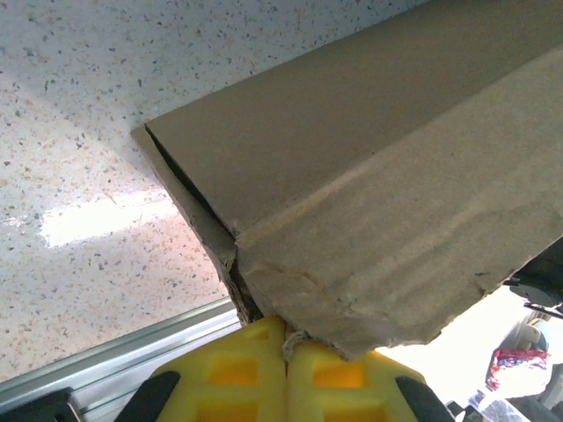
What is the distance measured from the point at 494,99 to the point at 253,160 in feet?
0.30

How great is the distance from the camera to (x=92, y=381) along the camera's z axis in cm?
27.4

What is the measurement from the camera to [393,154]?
106mm

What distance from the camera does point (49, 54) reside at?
0.18 m

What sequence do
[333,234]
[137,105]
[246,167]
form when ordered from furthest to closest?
[137,105] → [246,167] → [333,234]

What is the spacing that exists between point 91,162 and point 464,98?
203 mm

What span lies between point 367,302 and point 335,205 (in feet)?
0.09

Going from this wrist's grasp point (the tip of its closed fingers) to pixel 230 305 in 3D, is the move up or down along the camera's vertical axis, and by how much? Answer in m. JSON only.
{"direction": "down", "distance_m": 0.052}

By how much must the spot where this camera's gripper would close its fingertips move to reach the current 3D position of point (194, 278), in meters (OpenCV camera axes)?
(-0.073, 0.022, 0.189)

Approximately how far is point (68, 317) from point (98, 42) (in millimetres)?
186

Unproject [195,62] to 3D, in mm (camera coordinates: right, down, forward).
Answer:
(-54, -93, 215)

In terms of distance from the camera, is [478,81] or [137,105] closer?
[478,81]

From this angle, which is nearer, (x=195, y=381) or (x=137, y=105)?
(x=195, y=381)

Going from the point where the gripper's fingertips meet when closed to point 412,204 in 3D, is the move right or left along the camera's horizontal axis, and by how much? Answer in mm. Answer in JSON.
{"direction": "right", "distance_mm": 36}

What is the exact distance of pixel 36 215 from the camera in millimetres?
207

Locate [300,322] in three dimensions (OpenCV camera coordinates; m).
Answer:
(0.004, 0.025, 0.077)

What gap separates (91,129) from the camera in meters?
0.20

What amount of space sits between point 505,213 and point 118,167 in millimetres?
210

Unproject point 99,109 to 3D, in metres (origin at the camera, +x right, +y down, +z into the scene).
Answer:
(-0.107, -0.060, 0.200)

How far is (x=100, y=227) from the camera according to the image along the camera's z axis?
0.23 metres

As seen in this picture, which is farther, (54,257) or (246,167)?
(54,257)

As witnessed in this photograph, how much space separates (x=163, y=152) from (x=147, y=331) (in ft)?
0.60

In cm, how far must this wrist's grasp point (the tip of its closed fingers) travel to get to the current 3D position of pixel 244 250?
2.6

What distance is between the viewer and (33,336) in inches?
9.32

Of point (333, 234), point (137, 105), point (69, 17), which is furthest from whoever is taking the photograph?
point (137, 105)

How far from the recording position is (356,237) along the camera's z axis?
0.09 m

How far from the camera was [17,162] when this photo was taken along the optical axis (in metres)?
0.19
